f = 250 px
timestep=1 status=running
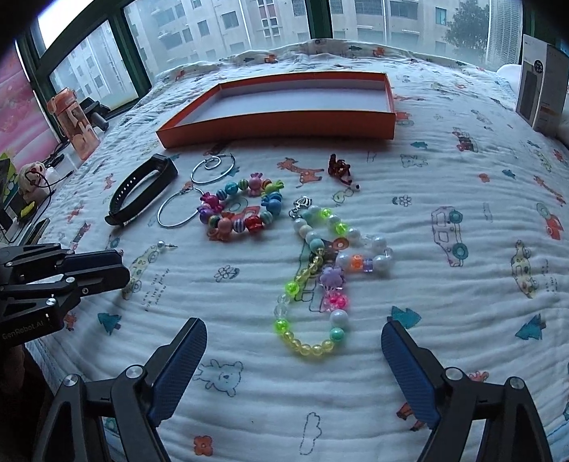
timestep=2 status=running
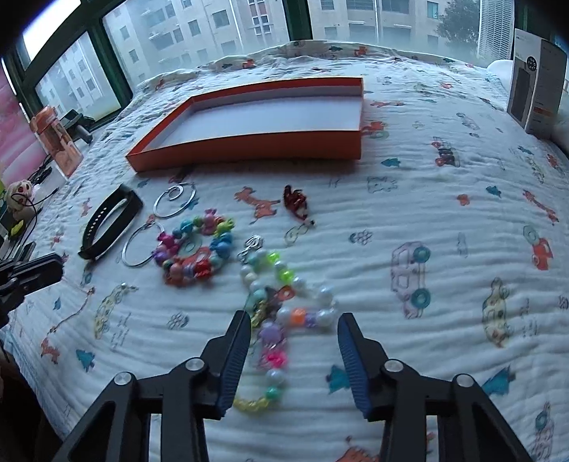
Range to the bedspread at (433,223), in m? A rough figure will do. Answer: 0.16
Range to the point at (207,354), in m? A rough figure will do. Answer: 0.08
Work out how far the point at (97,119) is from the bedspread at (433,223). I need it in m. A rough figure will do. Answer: 1.16
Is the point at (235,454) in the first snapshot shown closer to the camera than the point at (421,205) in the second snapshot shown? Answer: yes
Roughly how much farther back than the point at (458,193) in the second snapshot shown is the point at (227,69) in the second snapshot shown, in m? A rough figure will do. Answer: 0.36
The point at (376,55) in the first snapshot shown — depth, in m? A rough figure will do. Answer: 0.47
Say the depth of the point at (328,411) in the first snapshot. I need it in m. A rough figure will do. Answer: 0.09
